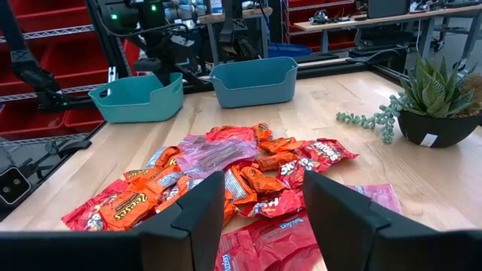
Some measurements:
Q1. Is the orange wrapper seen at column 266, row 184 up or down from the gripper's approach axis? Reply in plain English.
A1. In gripper coordinates, pointing straight at the orange wrapper seen at column 266, row 184 requires the gripper to move down.

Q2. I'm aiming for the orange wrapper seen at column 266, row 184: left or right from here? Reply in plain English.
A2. Aligning the TCP with the orange wrapper seen at column 266, row 184 requires a shift to the right.

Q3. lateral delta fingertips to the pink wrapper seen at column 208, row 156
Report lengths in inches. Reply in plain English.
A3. The lateral move that lines the hand up with the pink wrapper seen at column 208, row 156 is 2.4in left.

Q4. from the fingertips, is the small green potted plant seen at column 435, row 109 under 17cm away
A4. no

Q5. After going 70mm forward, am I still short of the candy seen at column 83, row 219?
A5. yes

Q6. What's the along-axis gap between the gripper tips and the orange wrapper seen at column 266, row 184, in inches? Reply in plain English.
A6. The orange wrapper seen at column 266, row 184 lies ahead of the gripper tips, along the gripper axis, by 6.2in.

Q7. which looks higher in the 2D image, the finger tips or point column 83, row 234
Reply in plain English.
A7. The finger tips are higher in the 2D image.

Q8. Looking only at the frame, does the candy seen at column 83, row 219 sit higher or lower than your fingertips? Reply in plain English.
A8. In the frame, the candy seen at column 83, row 219 appears lower than the fingertips.

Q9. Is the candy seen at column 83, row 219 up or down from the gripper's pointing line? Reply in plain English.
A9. To aim directly at the candy seen at column 83, row 219, the end effector must shift, in its own frame, down.

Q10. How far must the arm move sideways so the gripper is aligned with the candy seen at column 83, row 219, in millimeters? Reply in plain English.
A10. The sideways correction needed to align the end effector with the candy seen at column 83, row 219 is 201mm left.

